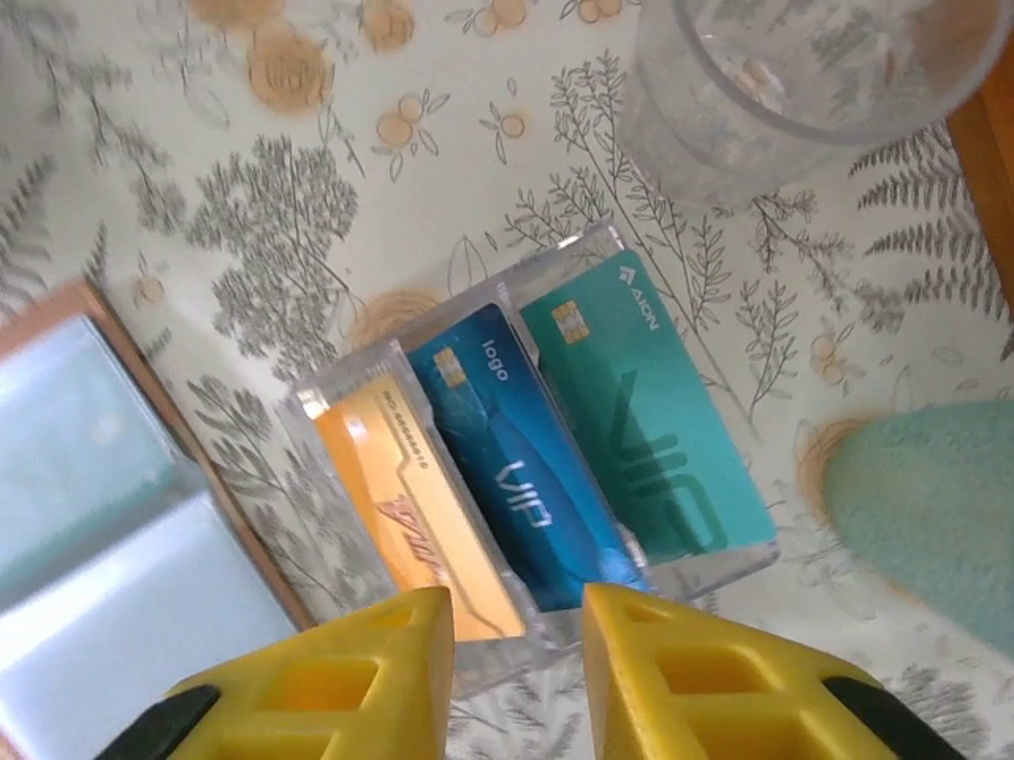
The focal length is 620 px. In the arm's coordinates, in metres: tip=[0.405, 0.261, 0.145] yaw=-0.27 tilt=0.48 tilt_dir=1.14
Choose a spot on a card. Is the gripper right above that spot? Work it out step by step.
Card: pixel (618, 368)
Going straight down, the gripper lands at: (489, 510)
Gap right in the image ≈ 0.036 m
Gap up in the image ≈ 0.042 m
Image right, in the arm's axes = (cos(yaw), sin(yaw)) = (cos(-0.27), sin(-0.27)) = (0.964, -0.267)
Image up, in the arm's axes = (-sin(yaw), cos(yaw)) = (0.267, 0.964)
Move = gap right * image right + gap up * image up = 0.036 * (0.964, -0.267) + 0.042 * (0.267, 0.964) = (0.046, 0.031) m
Target = tip + move = (0.405, 0.261) + (0.046, 0.031) = (0.451, 0.292) m
Length of the move = sqrt(0.046^2 + 0.031^2) = 0.055 m
Lined up (within 0.02 m)? 0.055 >= 0.02, so no
